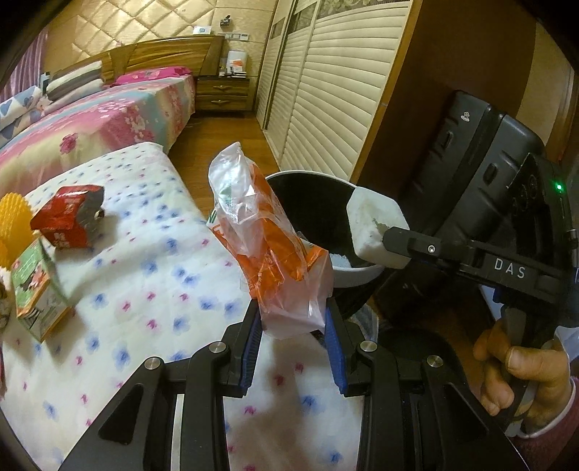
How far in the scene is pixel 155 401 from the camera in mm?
49

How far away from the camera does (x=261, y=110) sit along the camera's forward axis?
160.9 centimetres

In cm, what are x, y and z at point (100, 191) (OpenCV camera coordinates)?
(-20.8, -6.1, 17.6)

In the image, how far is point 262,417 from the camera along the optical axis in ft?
0.362

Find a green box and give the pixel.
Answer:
(36, 290)

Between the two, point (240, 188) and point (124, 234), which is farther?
point (124, 234)

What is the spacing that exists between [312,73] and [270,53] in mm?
944

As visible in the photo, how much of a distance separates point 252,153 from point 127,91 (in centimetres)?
87.9

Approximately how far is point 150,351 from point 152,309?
32mm

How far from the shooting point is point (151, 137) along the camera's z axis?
2.268 ft

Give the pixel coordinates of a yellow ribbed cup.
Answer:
(13,214)

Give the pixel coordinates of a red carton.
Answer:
[69, 217]

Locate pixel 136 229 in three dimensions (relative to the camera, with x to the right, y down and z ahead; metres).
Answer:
(-0.153, -0.018, 0.185)

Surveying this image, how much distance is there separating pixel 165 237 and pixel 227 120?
1.969 meters

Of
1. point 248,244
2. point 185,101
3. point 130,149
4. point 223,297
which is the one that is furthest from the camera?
point 185,101

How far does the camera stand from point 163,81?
954mm

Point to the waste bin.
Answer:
(356, 274)

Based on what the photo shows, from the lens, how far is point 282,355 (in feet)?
0.468

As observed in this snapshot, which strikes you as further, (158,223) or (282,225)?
(158,223)

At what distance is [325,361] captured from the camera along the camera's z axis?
0.476 feet

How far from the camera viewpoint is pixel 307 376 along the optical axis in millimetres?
136

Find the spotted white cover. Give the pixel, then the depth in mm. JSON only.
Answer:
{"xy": [145, 275], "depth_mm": 153}
